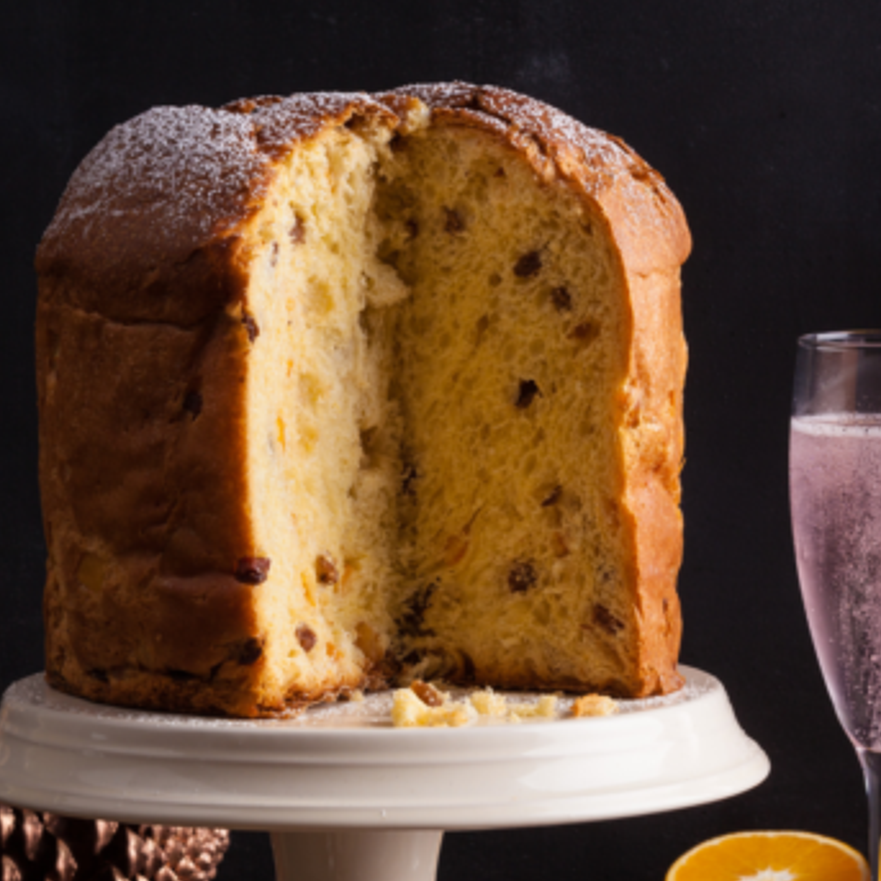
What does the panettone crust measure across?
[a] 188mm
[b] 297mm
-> a
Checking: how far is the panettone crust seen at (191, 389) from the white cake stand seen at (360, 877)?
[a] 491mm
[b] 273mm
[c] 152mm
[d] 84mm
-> c
